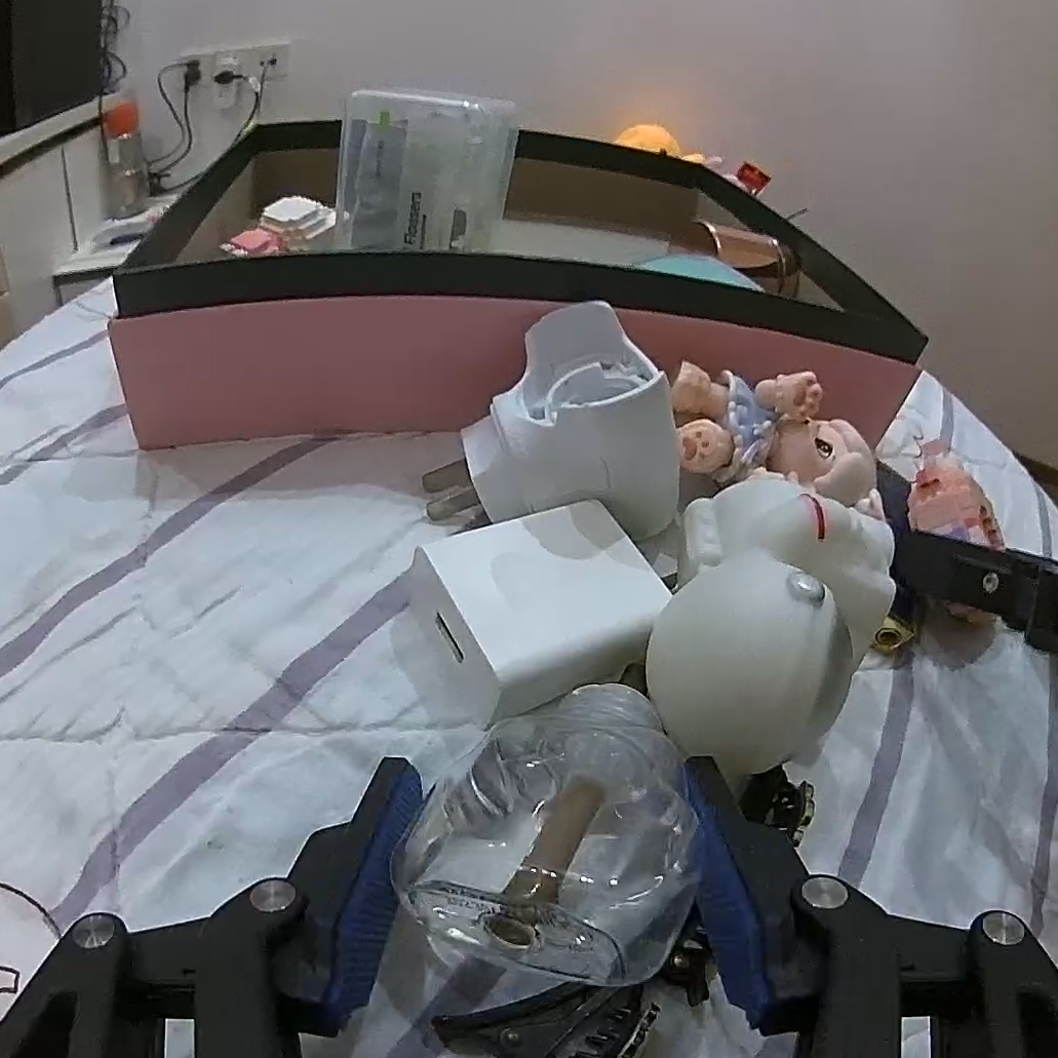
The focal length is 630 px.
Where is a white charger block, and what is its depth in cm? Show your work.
Pixel: (542, 604)
Edge pixels: (510, 520), (571, 688)
Size in the image = sqrt((571 - 510)^2 + (688 - 520)^2) = 179 px
Actual size ≈ 4.1 cm
Depth = focal length * actual size / size in the image = 630 * 4.1 / 179 = 14.4 cm
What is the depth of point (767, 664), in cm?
10.8
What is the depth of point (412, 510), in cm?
16.8
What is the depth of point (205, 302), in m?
0.138
